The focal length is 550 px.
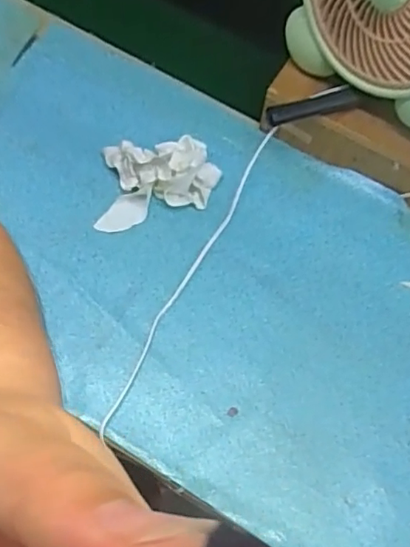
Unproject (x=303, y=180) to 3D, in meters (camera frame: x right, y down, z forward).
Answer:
(0.117, -0.097, 0.720)

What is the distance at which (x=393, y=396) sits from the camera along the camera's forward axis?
1.985 feet

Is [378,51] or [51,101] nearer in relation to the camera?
[378,51]

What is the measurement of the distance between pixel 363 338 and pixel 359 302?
0.146ft

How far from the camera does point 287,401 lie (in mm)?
595

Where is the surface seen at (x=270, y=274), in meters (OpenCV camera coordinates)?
(0.075, 0.011, 0.667)

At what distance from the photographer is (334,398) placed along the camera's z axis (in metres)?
0.599

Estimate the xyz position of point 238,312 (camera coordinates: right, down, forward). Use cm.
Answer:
(3.8, 5.2, 64.3)

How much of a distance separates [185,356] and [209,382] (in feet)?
0.134

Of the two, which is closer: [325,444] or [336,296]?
[325,444]

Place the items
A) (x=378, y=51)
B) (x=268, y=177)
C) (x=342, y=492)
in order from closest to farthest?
(x=342, y=492) < (x=378, y=51) < (x=268, y=177)

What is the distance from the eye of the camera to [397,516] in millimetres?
540

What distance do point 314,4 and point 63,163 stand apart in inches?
12.76

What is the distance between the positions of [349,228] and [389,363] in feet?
0.555

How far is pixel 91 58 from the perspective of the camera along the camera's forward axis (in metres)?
0.824

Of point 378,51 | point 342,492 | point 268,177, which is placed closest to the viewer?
point 342,492

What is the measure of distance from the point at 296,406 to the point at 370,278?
0.589 ft

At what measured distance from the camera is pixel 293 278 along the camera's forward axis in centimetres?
66.7

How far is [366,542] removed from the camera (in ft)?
1.725

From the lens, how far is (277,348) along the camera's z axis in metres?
0.624

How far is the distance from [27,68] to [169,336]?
0.425m

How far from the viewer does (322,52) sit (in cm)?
69.2

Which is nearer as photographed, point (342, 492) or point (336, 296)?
point (342, 492)
